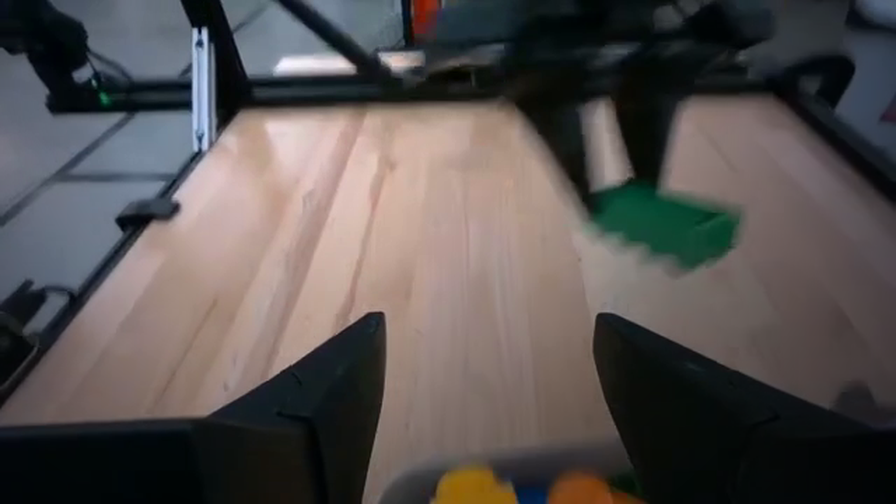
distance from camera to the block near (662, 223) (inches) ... 9
